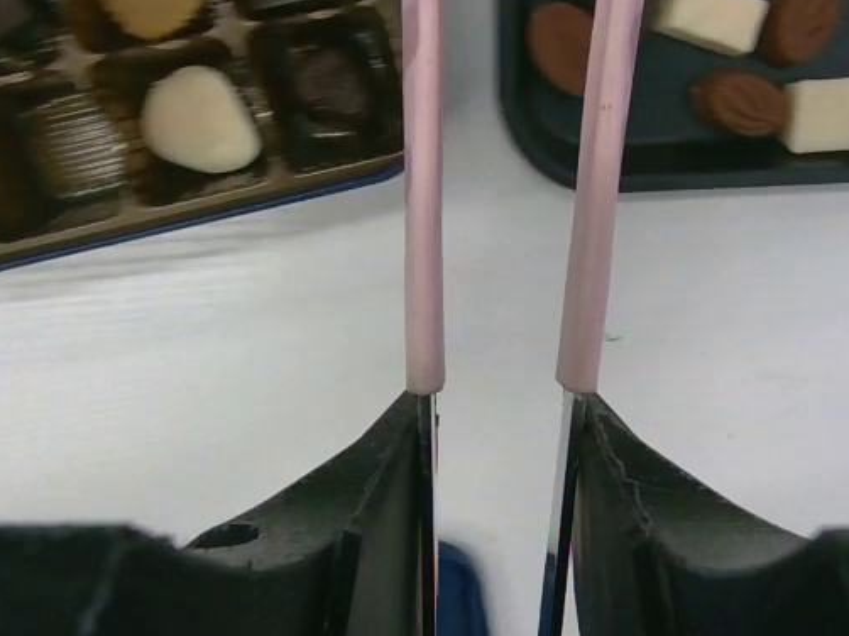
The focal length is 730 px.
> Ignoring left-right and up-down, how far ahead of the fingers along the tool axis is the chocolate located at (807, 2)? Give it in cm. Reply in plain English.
The forward offset of the chocolate located at (807, 2) from the gripper's fingertips along the approach axis is 17.4 centimetres.
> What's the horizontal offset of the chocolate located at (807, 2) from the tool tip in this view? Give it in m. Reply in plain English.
The off-center distance of the chocolate located at (807, 2) from the gripper centerline is 0.111 metres to the right.
